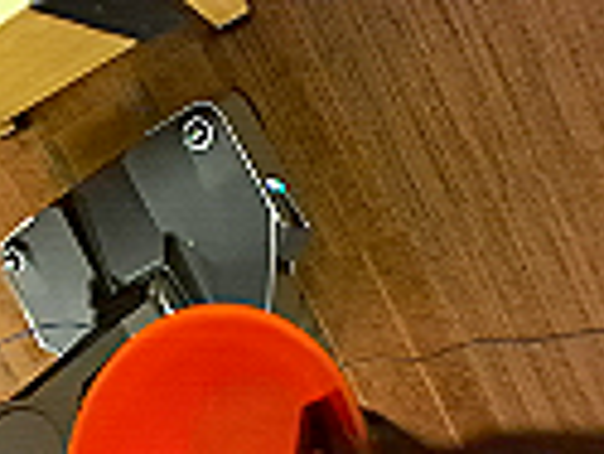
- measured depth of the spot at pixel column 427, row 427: 1.14 m.
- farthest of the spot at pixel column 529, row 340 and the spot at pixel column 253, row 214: The spot at pixel column 529, row 340.
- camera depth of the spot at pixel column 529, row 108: 0.91 m.
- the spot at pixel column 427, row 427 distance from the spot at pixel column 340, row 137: 0.77 m.
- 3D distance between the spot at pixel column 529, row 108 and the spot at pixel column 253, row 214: 0.60 m.
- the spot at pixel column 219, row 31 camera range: 0.99 m.
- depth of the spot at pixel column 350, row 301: 1.09 m.
